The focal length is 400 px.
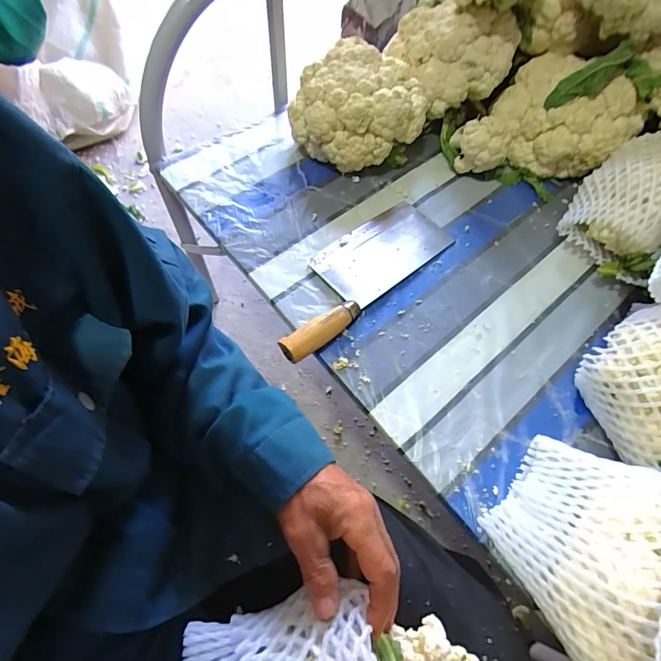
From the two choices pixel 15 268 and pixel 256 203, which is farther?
pixel 256 203

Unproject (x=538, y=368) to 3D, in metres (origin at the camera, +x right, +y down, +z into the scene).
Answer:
(0.236, 0.043, 0.453)

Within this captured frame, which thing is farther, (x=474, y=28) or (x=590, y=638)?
(x=474, y=28)

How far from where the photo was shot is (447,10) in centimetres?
55.0

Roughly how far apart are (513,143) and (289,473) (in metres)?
0.553

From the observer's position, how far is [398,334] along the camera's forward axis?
1.536 feet

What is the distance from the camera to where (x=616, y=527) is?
1.024ft

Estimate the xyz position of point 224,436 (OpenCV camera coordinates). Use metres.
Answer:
(-0.086, 0.086, 0.321)

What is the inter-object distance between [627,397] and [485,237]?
0.255m

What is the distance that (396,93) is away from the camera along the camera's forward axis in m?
0.497

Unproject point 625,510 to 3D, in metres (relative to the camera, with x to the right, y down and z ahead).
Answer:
(0.233, 0.143, 0.317)

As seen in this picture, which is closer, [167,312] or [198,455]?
[167,312]

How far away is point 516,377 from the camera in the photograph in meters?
0.446

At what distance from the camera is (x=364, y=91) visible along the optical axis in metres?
0.499

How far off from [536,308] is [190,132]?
3.462ft

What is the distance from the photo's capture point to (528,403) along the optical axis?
0.432m

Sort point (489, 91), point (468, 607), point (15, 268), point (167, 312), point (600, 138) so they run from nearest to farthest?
point (15, 268), point (167, 312), point (468, 607), point (600, 138), point (489, 91)

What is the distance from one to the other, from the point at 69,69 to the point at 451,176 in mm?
1035

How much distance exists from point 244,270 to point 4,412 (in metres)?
0.343

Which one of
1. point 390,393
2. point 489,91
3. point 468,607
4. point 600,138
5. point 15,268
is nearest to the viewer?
point 15,268

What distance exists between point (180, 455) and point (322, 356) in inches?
7.17

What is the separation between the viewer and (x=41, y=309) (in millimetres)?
223

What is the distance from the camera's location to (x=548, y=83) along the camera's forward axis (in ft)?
1.763
